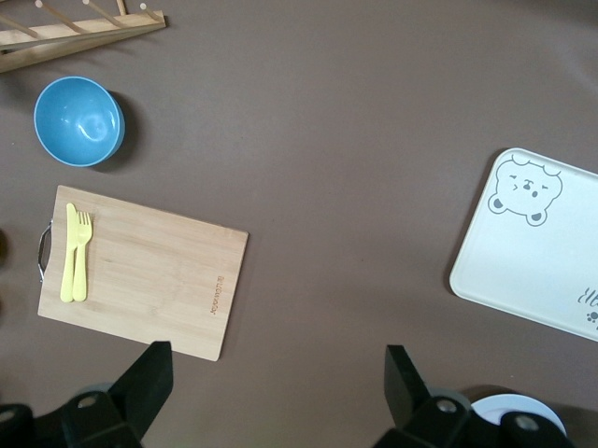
Pushing the wooden cutting board at (163,270) from its right side in the image, would it travel toward the edge or the middle of the photo?
Answer: The edge
Does moving the cream bear-print tray at (528,254) to the image centre require decreasing its x-coordinate?
Answer: Yes
